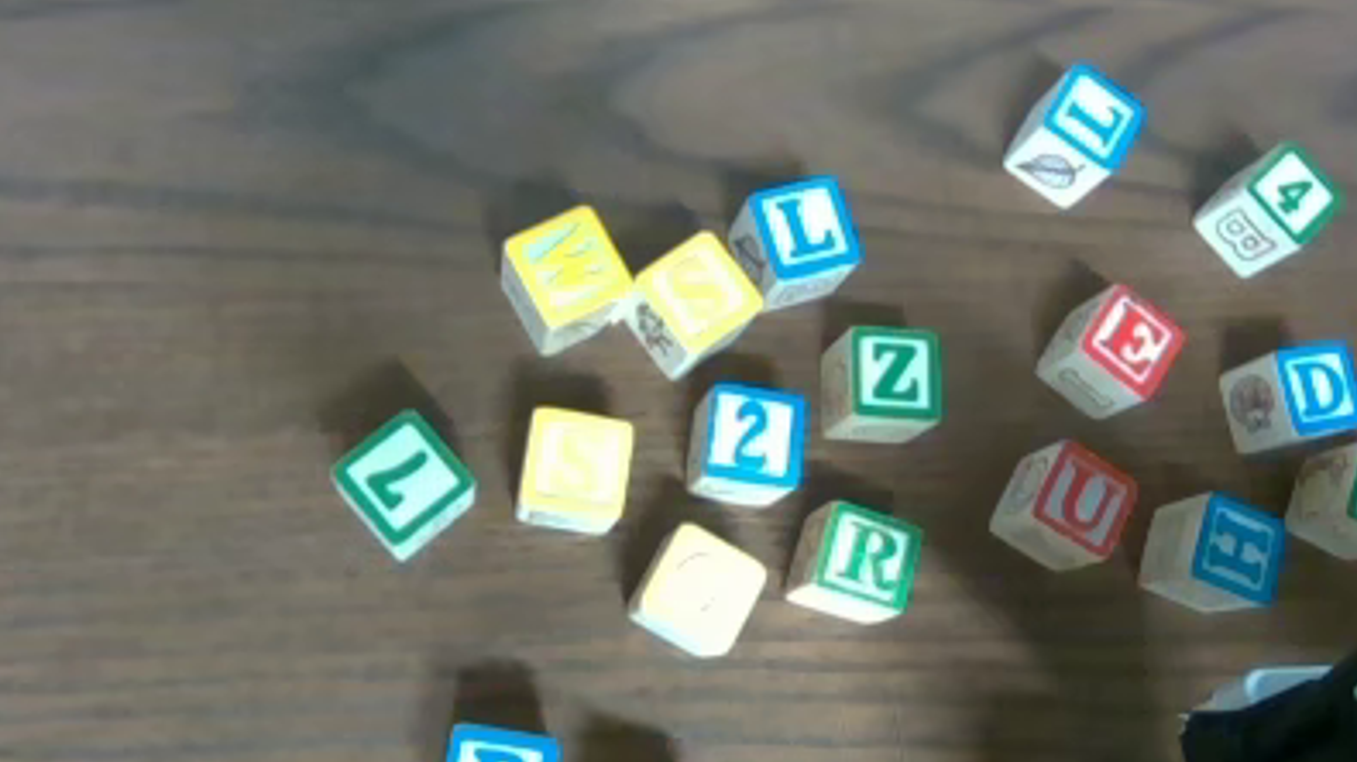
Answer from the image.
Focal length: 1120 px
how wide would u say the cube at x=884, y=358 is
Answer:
Maybe 3.7 cm.
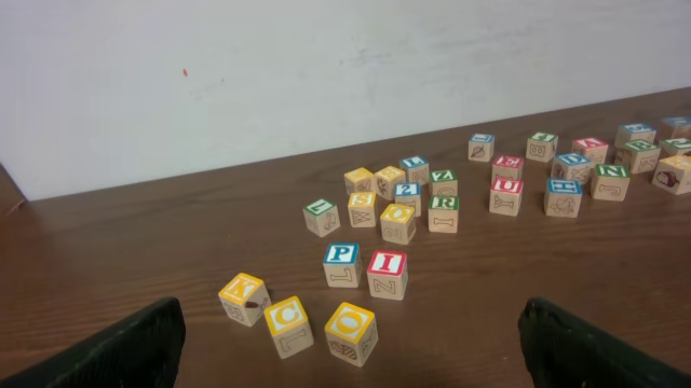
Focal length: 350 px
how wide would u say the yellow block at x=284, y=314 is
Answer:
Maybe 2.9 cm.
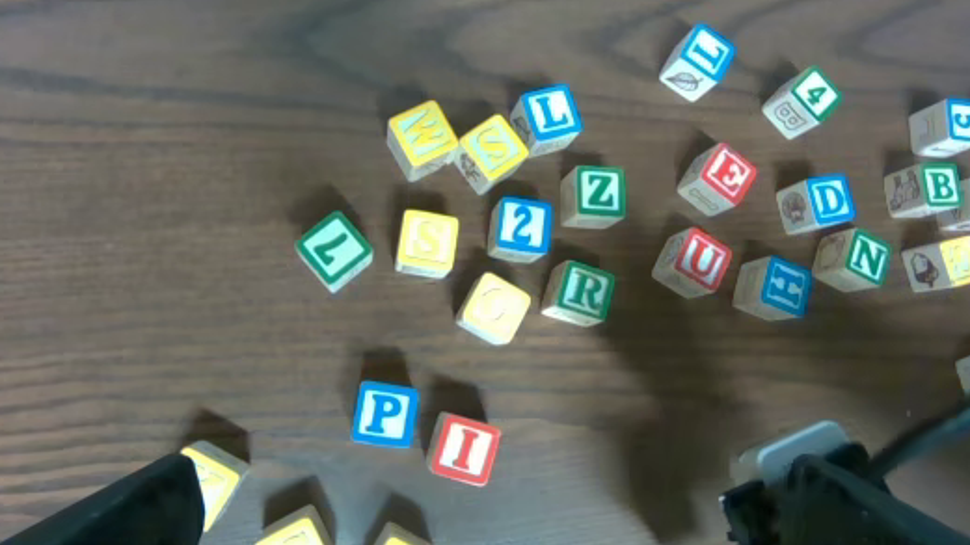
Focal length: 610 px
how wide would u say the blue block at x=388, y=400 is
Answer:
Maybe 3.1 cm.
